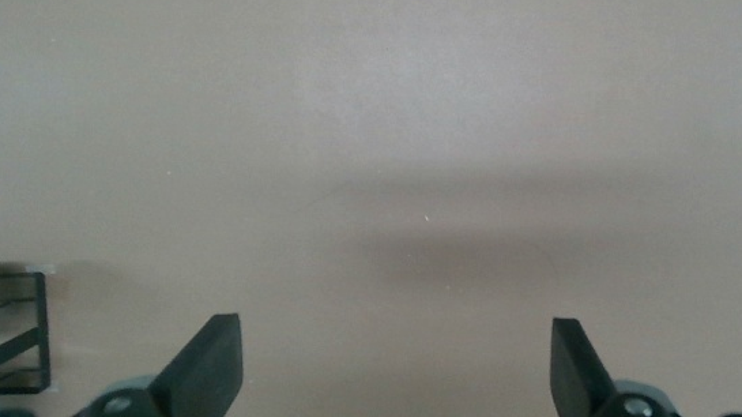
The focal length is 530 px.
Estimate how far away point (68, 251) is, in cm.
57.8
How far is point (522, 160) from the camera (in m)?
0.574
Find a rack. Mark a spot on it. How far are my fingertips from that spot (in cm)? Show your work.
Where the fingertips would meet: at (401, 329), depth ≈ 16.4 cm
Rack: at (22, 331), depth ≈ 57.7 cm
Ahead = object depth - fingertip depth = 57.7 - 16.4 = 41.3 cm
Right of the fingertips ≈ -44.7 cm
Down from the fingertips ≈ 15.5 cm
Straight-line distance = √(ahead² + right² + down²) = √(41.3² + (-44.7)² + 15.5²) = 62.8 cm
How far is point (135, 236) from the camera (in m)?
0.577
